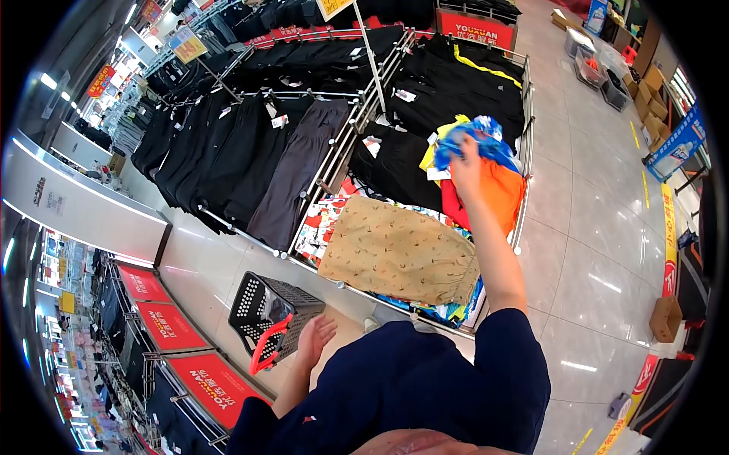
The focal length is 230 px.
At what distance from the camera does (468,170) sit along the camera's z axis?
0.42m

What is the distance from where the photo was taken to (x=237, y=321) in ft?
3.81

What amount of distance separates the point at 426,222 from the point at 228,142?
1.08m

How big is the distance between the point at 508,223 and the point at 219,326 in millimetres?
2147

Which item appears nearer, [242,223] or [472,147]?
[472,147]

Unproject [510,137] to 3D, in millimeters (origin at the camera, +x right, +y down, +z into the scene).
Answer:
(638, -389, 797)

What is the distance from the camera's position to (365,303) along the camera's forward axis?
4.937ft

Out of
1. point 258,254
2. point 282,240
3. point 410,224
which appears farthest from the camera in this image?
point 258,254

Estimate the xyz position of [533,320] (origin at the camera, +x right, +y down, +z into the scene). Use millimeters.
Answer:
(1164, 629, 1166)

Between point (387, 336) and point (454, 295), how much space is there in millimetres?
235

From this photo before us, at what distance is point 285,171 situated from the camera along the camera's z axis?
92.2cm

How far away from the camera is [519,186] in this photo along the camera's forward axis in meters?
0.69

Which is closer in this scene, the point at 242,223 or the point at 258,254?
the point at 242,223

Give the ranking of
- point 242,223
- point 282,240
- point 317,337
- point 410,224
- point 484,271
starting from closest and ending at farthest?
point 484,271 → point 317,337 → point 410,224 → point 282,240 → point 242,223

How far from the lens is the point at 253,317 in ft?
4.25

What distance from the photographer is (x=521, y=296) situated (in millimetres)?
350

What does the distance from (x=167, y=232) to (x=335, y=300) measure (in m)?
2.11

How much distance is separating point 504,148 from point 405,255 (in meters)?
0.44

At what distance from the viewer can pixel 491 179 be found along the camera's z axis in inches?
29.07

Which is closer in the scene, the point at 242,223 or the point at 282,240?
the point at 282,240

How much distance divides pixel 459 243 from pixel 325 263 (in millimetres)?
428

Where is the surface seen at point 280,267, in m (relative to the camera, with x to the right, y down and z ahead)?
(-0.588, 0.286, 1.624)

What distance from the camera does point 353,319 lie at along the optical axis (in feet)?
4.55
